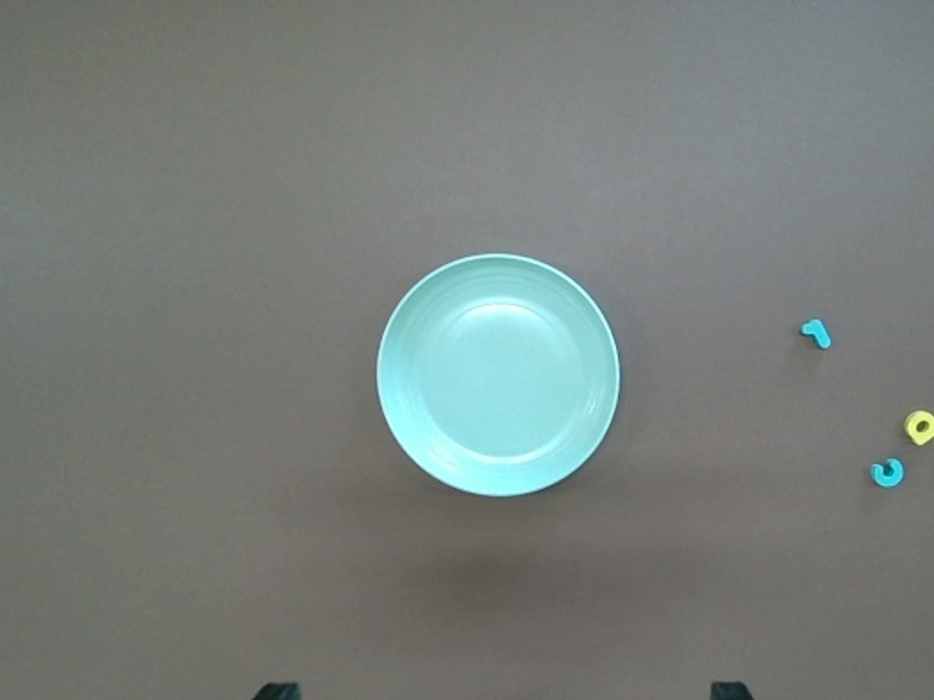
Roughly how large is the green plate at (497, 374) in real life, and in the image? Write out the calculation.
Physical span ≈ 19.6 cm
Opposite edges: (498, 254), (498, 495)
Span in the image = 495 - 254 = 241 px
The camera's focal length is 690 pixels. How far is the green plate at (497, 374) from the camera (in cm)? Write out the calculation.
Distance from the camera = focal length × physical span / span in the image = 690 × 19.6 / 241 = 56.1 cm
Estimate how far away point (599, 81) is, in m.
0.55
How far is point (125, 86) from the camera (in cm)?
55.4
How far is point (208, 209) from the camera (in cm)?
57.0
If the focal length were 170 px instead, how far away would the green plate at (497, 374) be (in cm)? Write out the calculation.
Distance from the camera = focal length × physical span / span in the image = 170 × 19.6 / 241 = 13.8 cm
